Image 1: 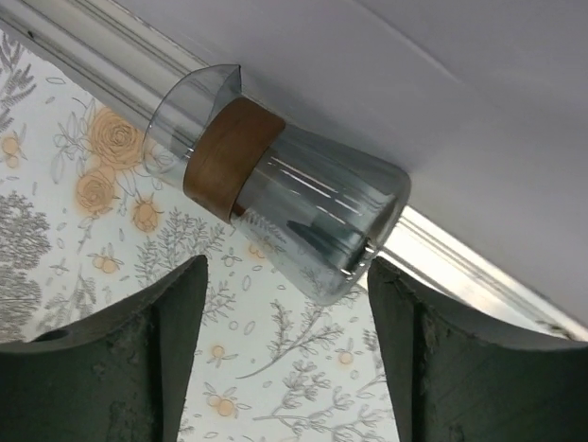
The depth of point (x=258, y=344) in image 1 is 25.9 centimetres.
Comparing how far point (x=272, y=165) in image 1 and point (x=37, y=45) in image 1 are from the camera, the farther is point (x=37, y=45) in image 1.
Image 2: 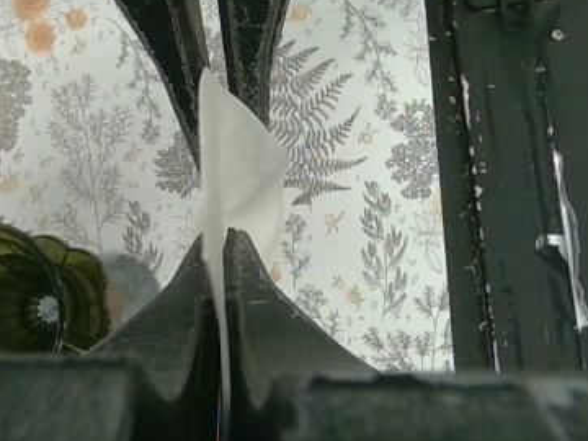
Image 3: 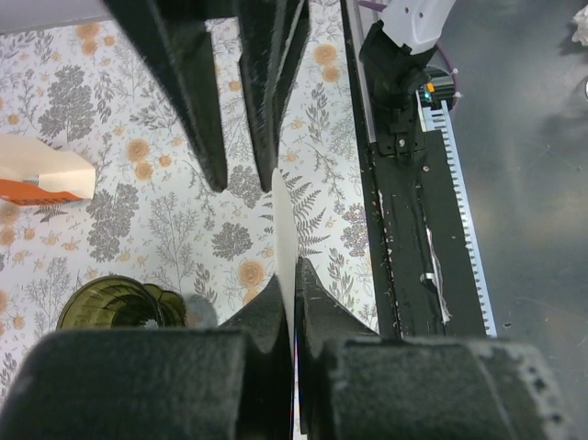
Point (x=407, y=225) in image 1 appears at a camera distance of 28.3 centimetres.
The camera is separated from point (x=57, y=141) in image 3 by 61.8 centimetres.
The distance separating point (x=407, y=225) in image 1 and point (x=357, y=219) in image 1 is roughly 11.5 centimetres.
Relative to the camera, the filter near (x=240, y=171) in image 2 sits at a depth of 14.3 centimetres.
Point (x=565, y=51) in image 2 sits 51.2 centimetres from the camera.
